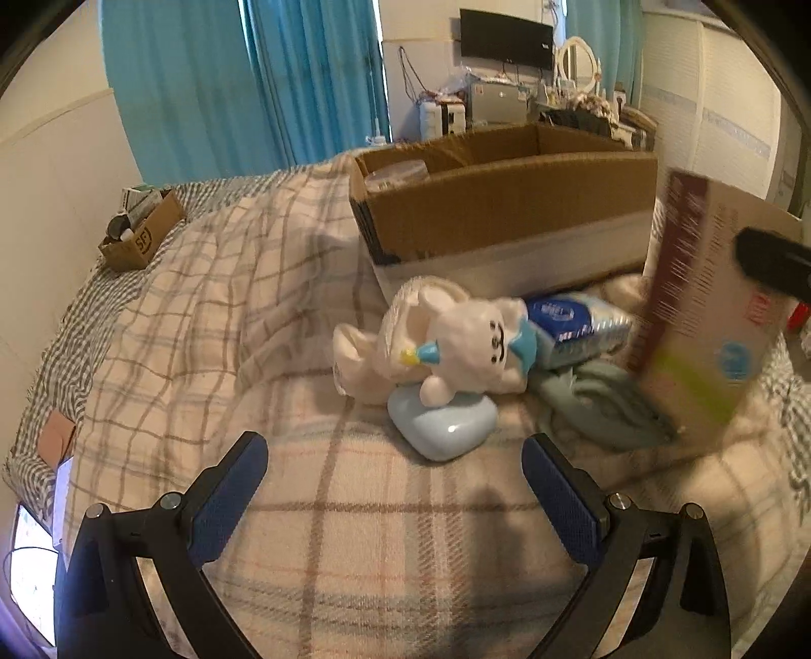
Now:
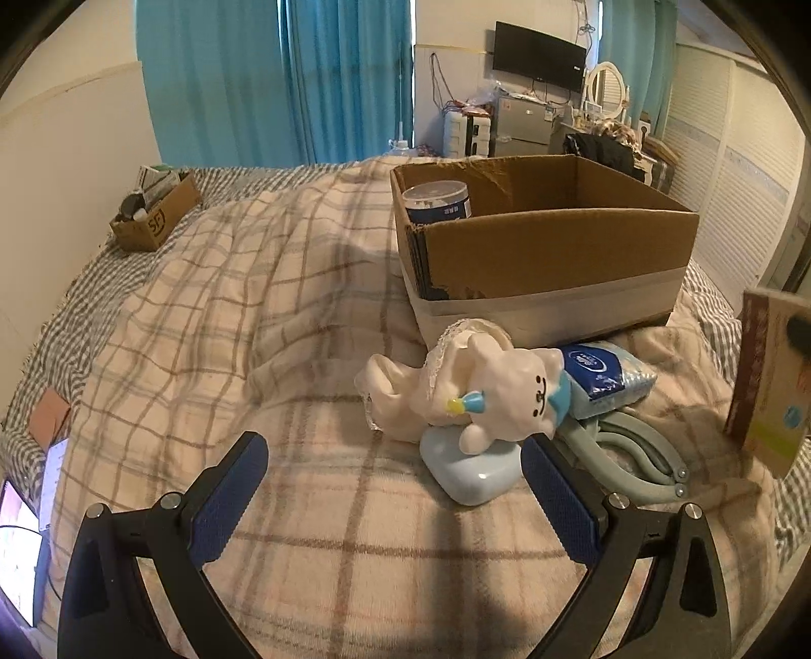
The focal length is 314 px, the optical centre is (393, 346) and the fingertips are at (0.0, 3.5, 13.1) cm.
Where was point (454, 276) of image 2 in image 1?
[403, 238]
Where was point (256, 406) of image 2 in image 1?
[242, 394]
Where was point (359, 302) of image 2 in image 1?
[333, 286]
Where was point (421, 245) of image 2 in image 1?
[367, 214]
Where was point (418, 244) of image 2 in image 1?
[364, 214]
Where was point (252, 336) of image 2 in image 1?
[239, 333]
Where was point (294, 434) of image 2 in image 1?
[273, 411]
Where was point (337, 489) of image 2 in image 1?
[310, 453]
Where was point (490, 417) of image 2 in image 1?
[449, 367]
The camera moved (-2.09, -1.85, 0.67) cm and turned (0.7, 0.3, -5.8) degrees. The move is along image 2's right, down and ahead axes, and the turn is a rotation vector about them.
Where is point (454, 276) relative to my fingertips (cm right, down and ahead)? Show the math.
Match in image 1: (403, 238)
Lens distortion: small
Without the rotation = (403, 238) rotated by (-0.7, -0.3, 5.8) degrees = (412, 244)
Parallax in x = 412 - 454 = -42 px
Pixels from centre = 412 - 393 = 19 px
Depth = (focal length * move right - pixels from centre * move ahead) / parallax = (314 * (-2.09) - 19 * 0.67) / (-42) = (-656.26 - 12.73) / (-42) = -668.99 / (-42) = 15.9 cm
Right of the camera ~ 3.2 cm
Down from the camera ~ -3.7 cm
From the fingertips = (right, down, depth) - fingertips = (3.2, -3.7, 15.9) - (0.0, 3.5, 13.1) = (3.2, -7.2, 2.8) cm
If I closed now, would that point be between the fingertips? no
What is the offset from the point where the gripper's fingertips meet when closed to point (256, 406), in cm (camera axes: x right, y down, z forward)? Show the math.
Match in image 1: (242, 394)
Lens distortion: too large to triangulate
Depth ~ 25.7 cm
Right of the camera ~ -12.2 cm
Down from the camera ~ 5.4 cm
From the fingertips = (right, down, depth) - fingertips = (-12.2, 5.4, 25.7) - (0.0, 3.5, 13.1) = (-12.2, 1.9, 12.6) cm
If I closed now, would that point be between the fingertips? no
